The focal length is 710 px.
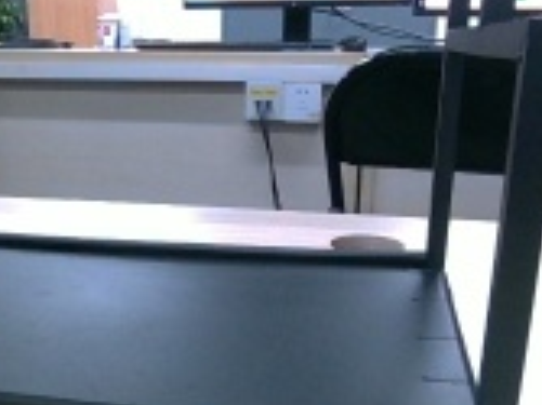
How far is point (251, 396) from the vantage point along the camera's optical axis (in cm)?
25.5

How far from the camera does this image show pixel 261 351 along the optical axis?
29.1cm

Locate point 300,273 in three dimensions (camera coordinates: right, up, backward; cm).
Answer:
(1.6, -4.0, -38.9)

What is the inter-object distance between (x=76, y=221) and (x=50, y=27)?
3.642 metres

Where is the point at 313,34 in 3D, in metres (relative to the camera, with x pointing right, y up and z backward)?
(0.117, 0.478, -2.072)

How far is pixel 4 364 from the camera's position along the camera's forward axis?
276 millimetres

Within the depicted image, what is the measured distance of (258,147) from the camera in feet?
5.484

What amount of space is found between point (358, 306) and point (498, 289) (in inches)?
6.24

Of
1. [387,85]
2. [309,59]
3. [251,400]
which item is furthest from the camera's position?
[309,59]

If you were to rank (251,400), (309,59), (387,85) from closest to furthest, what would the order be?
(251,400), (387,85), (309,59)

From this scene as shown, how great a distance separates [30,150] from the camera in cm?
175.3

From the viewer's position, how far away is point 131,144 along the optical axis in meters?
1.716

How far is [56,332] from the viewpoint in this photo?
1.005 ft

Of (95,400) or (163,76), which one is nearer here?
(95,400)

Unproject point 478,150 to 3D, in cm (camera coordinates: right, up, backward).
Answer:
(28.4, 7.0, -99.9)

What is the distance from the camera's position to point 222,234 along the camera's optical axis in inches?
19.74

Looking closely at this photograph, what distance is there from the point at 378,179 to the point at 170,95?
1.788ft

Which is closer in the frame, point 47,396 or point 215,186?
point 47,396

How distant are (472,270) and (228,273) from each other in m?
0.160

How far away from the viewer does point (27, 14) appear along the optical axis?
3.913m

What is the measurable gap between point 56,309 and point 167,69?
4.519 ft

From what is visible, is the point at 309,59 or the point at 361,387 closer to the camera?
the point at 361,387

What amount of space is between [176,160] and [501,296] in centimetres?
155.6
